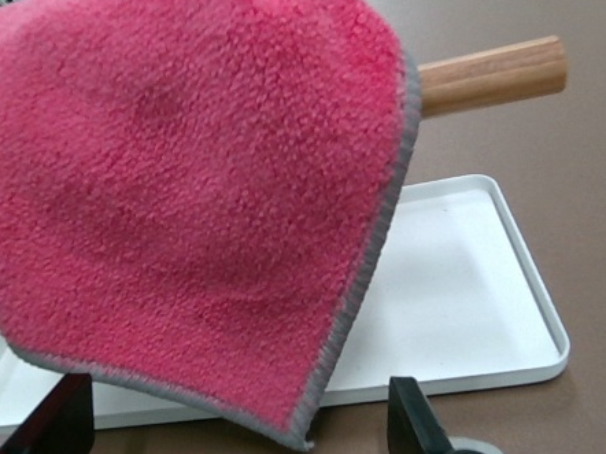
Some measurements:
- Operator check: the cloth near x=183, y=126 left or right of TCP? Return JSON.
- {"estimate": "left"}
